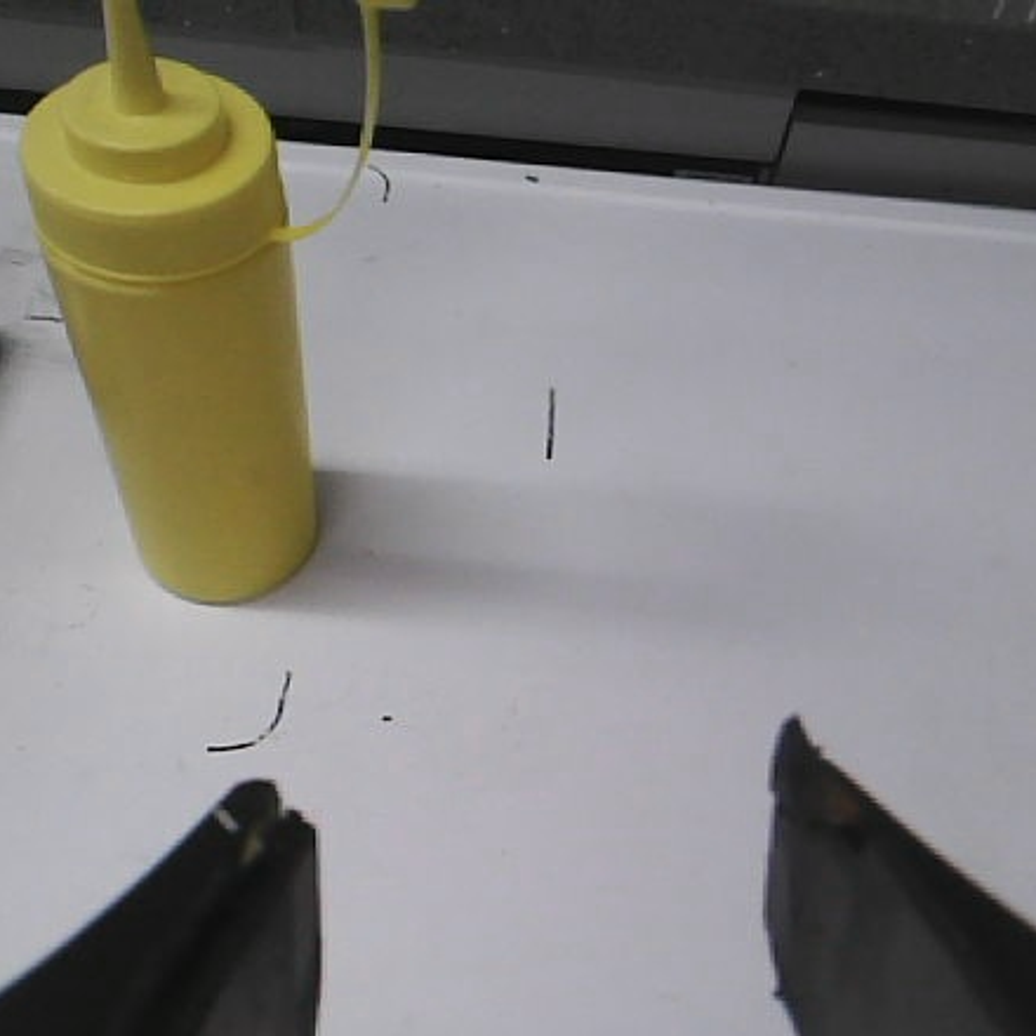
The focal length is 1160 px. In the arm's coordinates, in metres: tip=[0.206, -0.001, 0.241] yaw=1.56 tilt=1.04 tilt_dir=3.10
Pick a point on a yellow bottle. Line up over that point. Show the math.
Yellow bottle: pixel (151, 165)
Where the gripper would land: below the image
Offset right in the image ≈ -0.084 m
Offset up in the image ≈ 0.189 m
Image right, in the arm's axes = (cos(yaw), sin(yaw)) = (cos(1.56), sin(1.56)) = (0.011, 1.000)
Image up, in the arm's axes = (-sin(yaw), cos(yaw)) = (-1.000, 0.011)
Move = offset right * image right + offset up * image up = -0.084 * (0.011, 1.000) + 0.189 * (-1.000, 0.011) = (-0.190, -0.082) m
Goal = tip + move = (0.206, -0.001) + (-0.190, -0.082) = (0.016, -0.083) m
Length of the move = sqrt((-0.190)^2 + (-0.082)^2) = 0.207 m
Lined up already (within 0.02 m)? 0.207 >= 0.02, so no
